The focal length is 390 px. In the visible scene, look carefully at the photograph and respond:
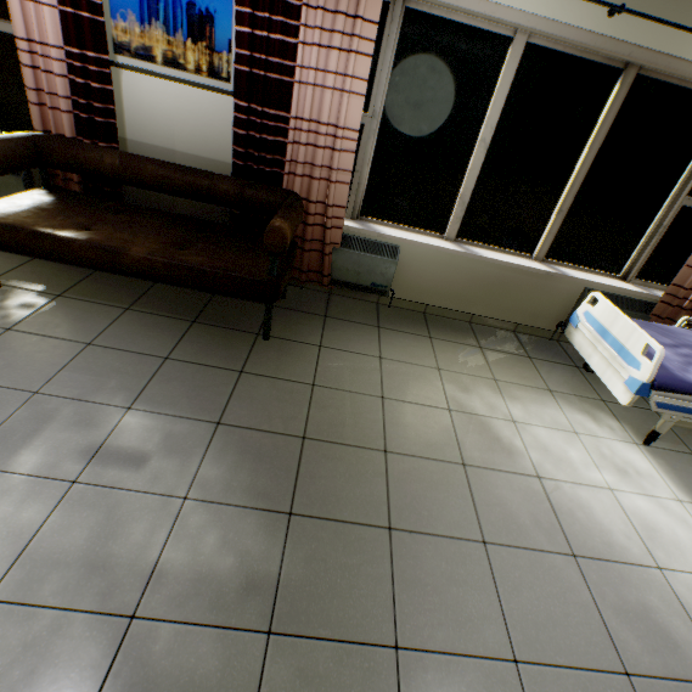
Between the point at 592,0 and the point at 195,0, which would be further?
the point at 195,0

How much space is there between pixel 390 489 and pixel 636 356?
2.01 m

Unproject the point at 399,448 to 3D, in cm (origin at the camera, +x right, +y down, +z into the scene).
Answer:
(34, 63, 240)

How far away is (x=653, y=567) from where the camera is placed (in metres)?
2.04

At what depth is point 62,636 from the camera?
1358mm

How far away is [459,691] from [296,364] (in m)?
2.02

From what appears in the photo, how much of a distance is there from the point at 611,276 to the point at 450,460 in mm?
2940

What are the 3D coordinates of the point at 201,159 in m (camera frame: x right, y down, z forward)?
(-1.23, -1.59, 3.37)

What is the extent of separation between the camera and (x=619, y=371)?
280 centimetres

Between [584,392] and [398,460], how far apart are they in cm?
212

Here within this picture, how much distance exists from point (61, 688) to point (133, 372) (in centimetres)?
160

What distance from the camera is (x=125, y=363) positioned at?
255cm

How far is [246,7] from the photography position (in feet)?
8.79

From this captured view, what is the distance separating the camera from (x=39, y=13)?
2756 millimetres

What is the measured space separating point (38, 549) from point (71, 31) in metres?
3.30

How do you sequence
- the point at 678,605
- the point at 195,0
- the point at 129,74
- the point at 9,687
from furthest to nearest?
the point at 129,74, the point at 195,0, the point at 678,605, the point at 9,687

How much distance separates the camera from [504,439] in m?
2.65

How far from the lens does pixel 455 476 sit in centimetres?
230

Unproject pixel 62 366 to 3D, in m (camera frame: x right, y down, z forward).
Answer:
(-1.71, 0.13, 2.41)

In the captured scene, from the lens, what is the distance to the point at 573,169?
3.42 meters

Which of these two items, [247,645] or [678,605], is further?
[678,605]

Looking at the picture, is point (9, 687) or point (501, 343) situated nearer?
point (9, 687)

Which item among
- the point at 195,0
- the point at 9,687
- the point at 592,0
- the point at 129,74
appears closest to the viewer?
the point at 9,687
